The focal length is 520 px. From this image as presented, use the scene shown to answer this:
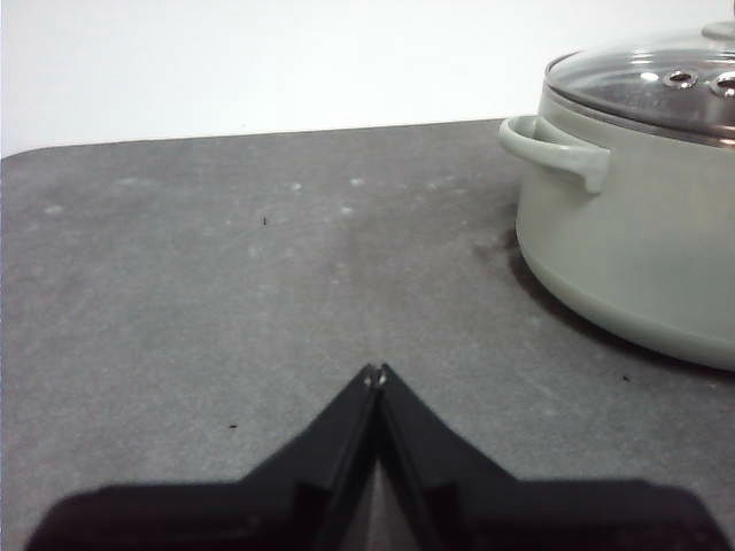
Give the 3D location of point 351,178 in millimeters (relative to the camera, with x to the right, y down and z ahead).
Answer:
(-26, -105, 562)

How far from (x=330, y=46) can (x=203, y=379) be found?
501mm

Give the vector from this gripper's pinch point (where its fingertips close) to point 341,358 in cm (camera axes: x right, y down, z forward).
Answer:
(-2.1, 2.3, 18.4)

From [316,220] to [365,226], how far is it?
47mm

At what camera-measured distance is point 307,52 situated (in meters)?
0.661

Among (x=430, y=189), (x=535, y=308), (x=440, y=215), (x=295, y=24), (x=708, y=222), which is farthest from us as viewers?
(x=295, y=24)

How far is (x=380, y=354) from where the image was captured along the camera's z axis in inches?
12.56

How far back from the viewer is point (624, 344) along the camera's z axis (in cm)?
32.0

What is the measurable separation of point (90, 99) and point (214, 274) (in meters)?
0.423

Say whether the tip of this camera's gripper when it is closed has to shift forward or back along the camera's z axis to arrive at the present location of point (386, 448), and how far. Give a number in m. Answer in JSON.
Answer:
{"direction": "back", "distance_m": 0.027}

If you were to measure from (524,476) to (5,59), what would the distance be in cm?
74.1

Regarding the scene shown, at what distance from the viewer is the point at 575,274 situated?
1.017 feet

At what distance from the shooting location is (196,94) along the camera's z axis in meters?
0.677

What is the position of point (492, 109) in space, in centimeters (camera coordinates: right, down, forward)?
(16.0, -23.0, 72.2)

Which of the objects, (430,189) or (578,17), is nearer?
(430,189)

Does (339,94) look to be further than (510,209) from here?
Yes

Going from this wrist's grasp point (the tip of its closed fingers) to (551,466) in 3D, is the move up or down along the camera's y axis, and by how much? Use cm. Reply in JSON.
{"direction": "down", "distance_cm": 6.4}

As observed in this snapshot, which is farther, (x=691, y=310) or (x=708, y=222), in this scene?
(x=691, y=310)

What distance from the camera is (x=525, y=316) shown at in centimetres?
34.6

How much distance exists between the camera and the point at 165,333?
34.2 cm

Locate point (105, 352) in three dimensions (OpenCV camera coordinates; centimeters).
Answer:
(-16.9, 4.8, 32.7)

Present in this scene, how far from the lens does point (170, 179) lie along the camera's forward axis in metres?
0.575

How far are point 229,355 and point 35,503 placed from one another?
11.9 centimetres

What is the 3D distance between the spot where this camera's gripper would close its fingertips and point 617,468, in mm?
173

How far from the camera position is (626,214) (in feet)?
0.887

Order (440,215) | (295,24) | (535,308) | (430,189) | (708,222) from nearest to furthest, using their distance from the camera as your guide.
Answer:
(708,222)
(535,308)
(440,215)
(430,189)
(295,24)

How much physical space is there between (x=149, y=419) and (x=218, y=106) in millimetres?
513
